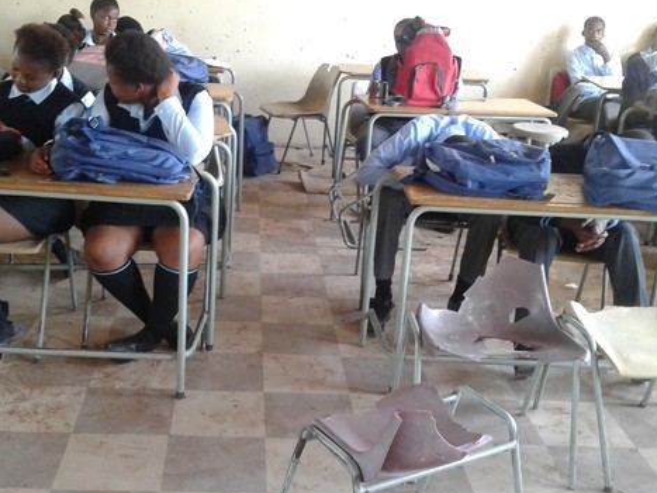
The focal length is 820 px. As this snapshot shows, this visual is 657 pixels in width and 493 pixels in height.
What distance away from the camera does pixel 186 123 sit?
260 cm

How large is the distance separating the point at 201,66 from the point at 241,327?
177 cm

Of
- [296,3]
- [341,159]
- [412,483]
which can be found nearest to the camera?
[412,483]

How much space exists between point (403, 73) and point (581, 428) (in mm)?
2277

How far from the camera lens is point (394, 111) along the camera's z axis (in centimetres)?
417

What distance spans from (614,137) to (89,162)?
1.63 m

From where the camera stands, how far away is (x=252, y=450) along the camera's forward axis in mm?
2371

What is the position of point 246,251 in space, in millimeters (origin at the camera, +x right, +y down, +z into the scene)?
(-403, 24, 4035)

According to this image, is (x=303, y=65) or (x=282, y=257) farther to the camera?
(x=303, y=65)

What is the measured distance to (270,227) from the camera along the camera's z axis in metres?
4.46

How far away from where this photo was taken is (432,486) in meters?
2.27

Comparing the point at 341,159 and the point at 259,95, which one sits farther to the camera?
the point at 259,95

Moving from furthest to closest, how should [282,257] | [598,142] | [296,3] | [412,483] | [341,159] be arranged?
[296,3] > [341,159] > [282,257] > [598,142] > [412,483]

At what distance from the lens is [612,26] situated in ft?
21.5

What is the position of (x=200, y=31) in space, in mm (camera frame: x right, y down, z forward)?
(-974, -1631, 6189)

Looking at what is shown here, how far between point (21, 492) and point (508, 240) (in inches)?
72.7

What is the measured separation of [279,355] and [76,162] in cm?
103

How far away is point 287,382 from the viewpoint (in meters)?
2.79

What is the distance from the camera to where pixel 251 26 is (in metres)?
6.22

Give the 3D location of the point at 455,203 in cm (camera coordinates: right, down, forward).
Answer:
(38, -13, 248)

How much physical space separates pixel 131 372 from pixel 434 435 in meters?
1.39

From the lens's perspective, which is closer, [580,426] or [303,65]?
[580,426]

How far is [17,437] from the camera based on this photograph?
2340mm
